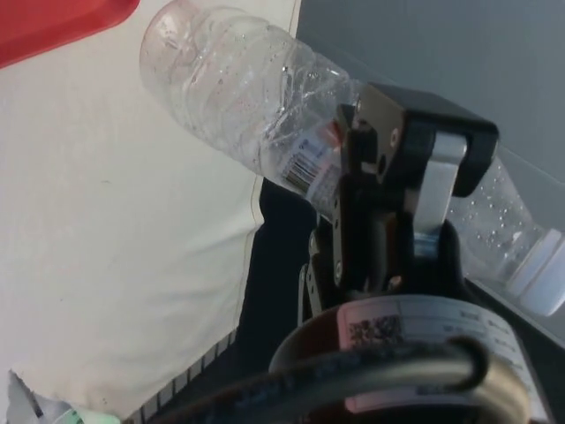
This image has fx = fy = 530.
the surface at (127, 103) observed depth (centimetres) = 51.2
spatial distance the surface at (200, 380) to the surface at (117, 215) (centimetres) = 67.6
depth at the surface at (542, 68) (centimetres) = 101.2
